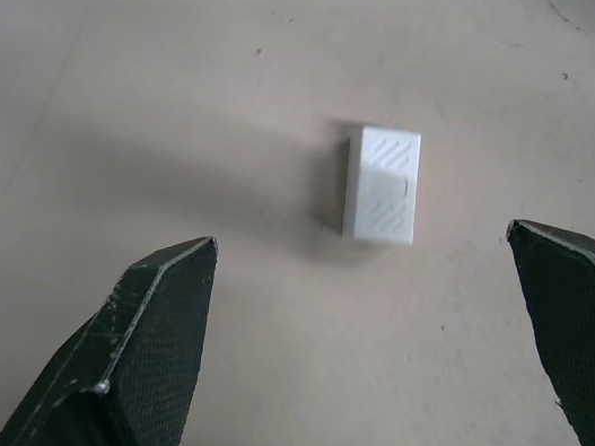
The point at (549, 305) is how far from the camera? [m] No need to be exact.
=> 0.08 m
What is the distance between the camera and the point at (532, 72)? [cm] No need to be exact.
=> 16 cm
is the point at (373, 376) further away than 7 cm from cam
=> Yes
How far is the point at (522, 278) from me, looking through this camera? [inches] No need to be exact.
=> 4 in
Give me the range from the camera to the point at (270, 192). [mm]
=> 147 mm
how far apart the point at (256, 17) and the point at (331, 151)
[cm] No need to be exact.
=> 5 cm
